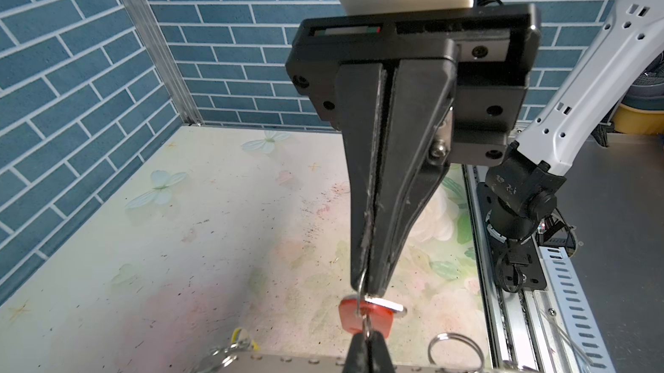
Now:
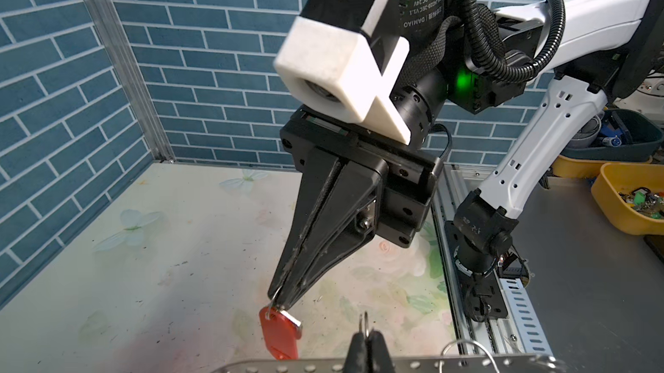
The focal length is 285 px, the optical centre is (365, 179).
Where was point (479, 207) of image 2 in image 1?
[516, 163]
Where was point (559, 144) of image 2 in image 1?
[625, 79]
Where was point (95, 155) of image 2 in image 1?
[125, 117]
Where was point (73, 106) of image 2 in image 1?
[98, 67]
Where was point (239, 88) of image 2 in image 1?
[257, 44]
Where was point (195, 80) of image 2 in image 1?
[214, 37]
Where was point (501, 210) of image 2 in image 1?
[543, 165]
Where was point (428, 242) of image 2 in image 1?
[457, 205]
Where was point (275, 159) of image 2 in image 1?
[298, 120]
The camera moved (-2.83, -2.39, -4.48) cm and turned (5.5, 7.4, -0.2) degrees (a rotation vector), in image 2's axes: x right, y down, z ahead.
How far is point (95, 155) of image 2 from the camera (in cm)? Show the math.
Same point in image 1: (125, 117)
Lens distortion: small
Without the rotation = (125, 117) rotated by (-5.5, -7.4, 0.2) degrees = (60, 138)
Disparity in x = 60 - 95 = -35 px
Pixels from centre = 60 - 365 = -305 px
Depth = (focal length * move right - pixels from centre * move ahead) / disparity = (285 * (-2.83) - (-305) * (-4.48)) / (-35) = (-806.55 - 1366.4) / (-35) = -2172.95 / (-35) = 62.1 cm
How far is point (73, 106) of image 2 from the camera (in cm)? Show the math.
Same point in image 1: (98, 67)
Lens distortion: small
Without the rotation = (98, 67) rotated by (-5.5, -7.4, 0.2) degrees = (31, 83)
Disparity in x = 31 - 73 = -42 px
Pixels from centre = 31 - 365 = -334 px
Depth = (focal length * move right - pixels from centre * move ahead) / disparity = (285 * (-2.83) - (-334) * (-4.48)) / (-42) = (-806.55 - 1496.32) / (-42) = -2302.87 / (-42) = 54.8 cm
